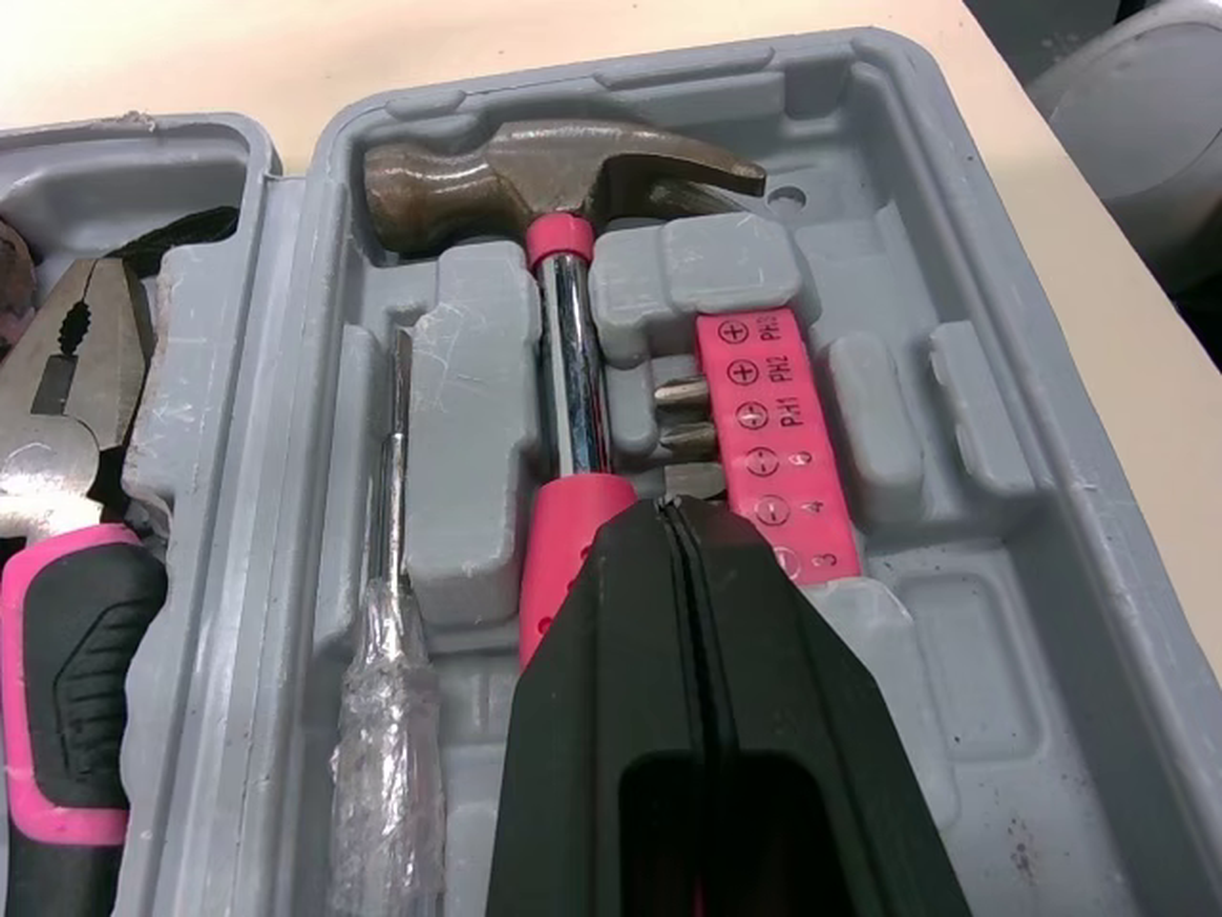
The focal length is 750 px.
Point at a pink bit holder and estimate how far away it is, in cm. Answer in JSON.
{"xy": [776, 440], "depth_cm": 11.1}
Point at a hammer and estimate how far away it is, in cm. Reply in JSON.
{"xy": [554, 191], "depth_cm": 13.9}
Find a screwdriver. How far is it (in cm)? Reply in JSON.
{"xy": [388, 746], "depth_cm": 10.1}
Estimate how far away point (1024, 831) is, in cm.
9.3
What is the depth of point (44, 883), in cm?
9.3
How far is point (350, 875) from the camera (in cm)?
9.5
